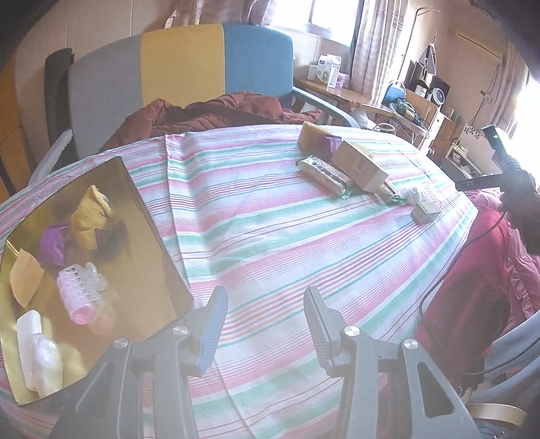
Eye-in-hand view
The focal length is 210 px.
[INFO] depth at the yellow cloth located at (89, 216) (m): 0.178
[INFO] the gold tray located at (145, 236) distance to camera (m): 0.231
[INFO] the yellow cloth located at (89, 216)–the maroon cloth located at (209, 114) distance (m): 0.460
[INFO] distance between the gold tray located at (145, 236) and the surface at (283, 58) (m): 1.089
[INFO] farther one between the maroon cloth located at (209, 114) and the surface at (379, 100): surface at (379, 100)
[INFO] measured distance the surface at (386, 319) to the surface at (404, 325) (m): 0.031
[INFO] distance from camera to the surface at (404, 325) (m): 0.190
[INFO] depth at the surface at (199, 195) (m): 0.294
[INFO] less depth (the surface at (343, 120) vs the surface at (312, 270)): surface at (312, 270)
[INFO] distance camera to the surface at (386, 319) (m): 0.194
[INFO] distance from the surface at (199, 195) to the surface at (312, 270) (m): 0.193
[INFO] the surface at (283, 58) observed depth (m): 0.772
